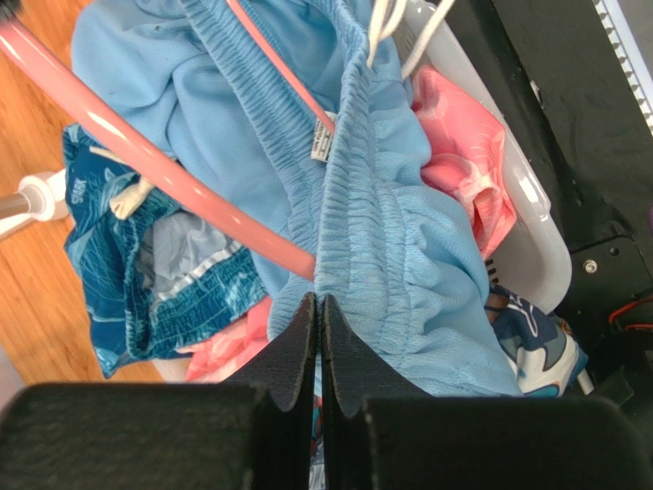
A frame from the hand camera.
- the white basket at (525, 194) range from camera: 26 centimeters
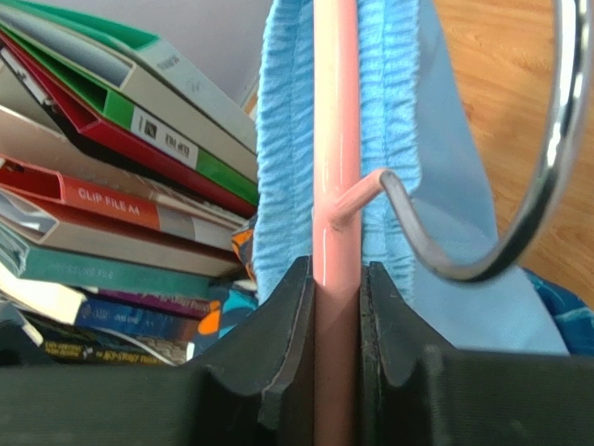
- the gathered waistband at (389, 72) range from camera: 16 centimeters
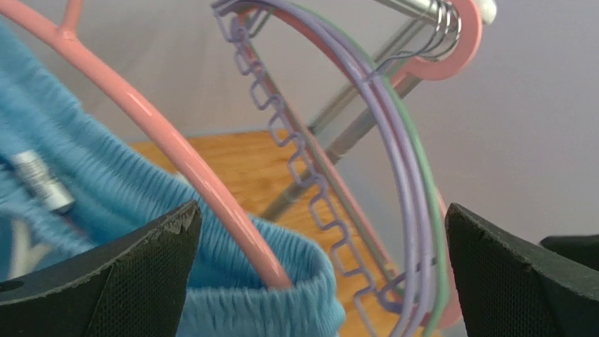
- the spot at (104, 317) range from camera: 9 centimeters
